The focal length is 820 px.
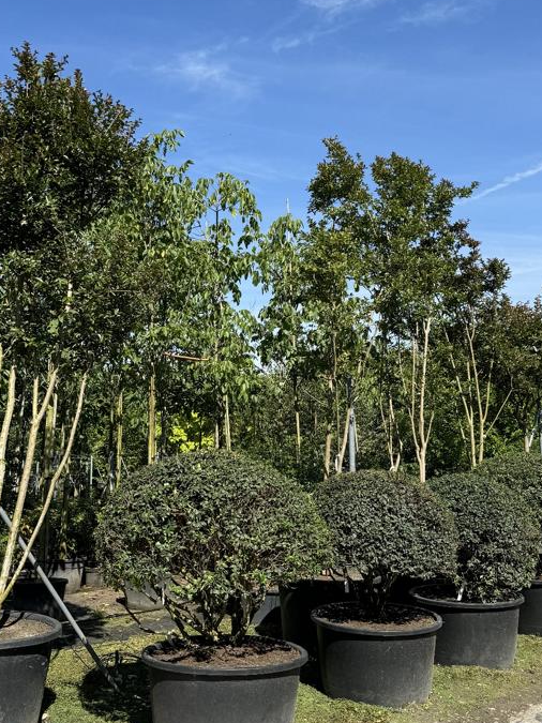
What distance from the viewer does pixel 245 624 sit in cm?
494

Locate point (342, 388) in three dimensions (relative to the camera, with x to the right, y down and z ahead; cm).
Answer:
(96, 36, 1110)

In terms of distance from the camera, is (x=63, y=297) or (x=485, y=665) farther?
(x=485, y=665)

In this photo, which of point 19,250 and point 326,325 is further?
point 326,325

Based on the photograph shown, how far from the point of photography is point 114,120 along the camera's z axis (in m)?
5.50

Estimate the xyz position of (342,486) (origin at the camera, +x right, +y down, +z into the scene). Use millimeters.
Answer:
(523, 919, 6035)

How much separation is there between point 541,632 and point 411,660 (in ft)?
9.95

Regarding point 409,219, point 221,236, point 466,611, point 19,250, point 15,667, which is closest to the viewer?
point 15,667

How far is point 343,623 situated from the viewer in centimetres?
583

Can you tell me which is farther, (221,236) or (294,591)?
(221,236)

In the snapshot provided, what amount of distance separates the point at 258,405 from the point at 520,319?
5667 mm

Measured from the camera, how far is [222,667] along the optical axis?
4.42 meters

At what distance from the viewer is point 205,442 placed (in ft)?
39.2

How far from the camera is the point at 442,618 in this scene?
676 centimetres

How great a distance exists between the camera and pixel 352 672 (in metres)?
5.60

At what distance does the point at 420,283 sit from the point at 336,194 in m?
2.27

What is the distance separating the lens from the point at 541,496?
27.4 feet

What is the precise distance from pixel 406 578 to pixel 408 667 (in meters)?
1.40

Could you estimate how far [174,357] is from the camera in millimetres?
8400

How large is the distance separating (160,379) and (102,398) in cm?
200

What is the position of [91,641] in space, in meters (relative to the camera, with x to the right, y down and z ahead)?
(-1.66, 2.58, 7.57)

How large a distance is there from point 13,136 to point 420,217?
8726 mm

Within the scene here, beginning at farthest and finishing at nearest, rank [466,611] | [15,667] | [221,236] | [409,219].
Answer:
[409,219], [221,236], [466,611], [15,667]
